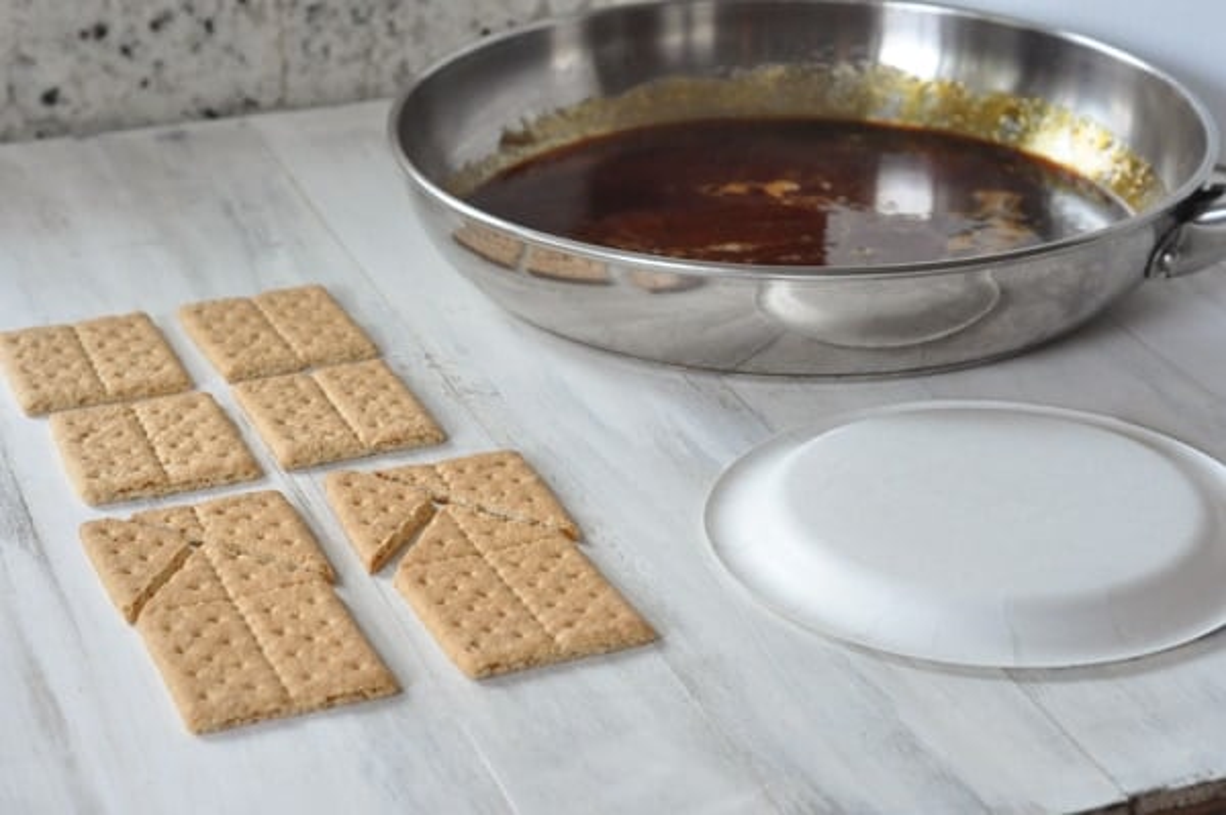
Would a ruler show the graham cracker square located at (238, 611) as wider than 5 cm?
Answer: yes
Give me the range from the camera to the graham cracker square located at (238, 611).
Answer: 97.3 cm
